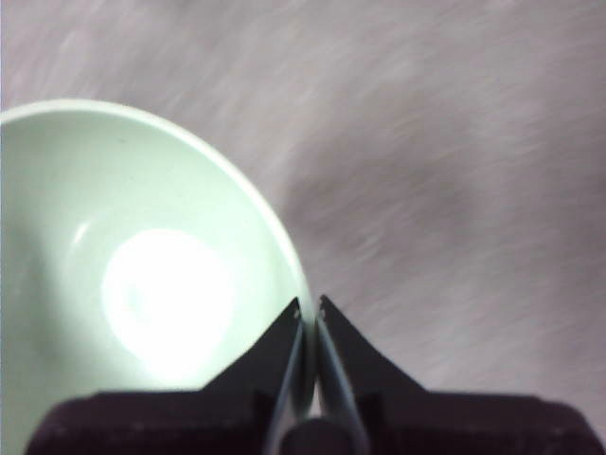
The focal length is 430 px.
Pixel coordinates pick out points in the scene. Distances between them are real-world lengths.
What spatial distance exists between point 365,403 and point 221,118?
30.7 cm

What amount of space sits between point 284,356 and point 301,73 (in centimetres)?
28.4

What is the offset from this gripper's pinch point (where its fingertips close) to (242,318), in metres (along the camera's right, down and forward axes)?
(-0.027, 0.011, 0.036)

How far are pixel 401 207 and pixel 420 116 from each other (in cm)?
6.8

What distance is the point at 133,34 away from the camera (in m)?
0.389

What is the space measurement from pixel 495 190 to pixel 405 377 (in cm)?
22.0

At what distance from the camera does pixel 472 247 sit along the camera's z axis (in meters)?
0.269

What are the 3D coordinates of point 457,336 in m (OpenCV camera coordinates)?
(0.089, 0.067, 0.258)

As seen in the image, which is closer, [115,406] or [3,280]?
[115,406]

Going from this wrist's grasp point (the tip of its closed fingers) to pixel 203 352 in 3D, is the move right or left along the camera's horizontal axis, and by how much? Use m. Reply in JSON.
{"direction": "left", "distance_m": 0.044}

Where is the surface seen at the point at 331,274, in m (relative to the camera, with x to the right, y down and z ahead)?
(0.014, 0.033, 0.287)

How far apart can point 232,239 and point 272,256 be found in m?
0.021

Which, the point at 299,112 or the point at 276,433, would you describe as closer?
the point at 276,433

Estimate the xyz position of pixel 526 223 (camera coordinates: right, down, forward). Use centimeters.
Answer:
(13.4, -0.2, 26.5)

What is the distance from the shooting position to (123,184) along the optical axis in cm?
16.3

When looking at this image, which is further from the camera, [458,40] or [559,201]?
[458,40]

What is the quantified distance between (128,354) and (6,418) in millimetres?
46

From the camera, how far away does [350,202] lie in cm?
29.6

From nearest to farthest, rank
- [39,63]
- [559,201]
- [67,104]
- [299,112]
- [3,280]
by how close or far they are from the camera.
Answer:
[67,104], [3,280], [559,201], [299,112], [39,63]

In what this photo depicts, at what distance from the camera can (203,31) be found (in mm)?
371

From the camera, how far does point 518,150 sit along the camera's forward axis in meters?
0.278

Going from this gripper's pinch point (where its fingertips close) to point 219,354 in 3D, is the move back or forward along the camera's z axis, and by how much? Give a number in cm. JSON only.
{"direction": "forward", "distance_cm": 3.9}

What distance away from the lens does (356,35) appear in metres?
0.332

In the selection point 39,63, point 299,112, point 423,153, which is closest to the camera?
point 423,153

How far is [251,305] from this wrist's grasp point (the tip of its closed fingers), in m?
0.041

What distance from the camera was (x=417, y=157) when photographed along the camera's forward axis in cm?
29.3

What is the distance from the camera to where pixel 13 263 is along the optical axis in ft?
0.536
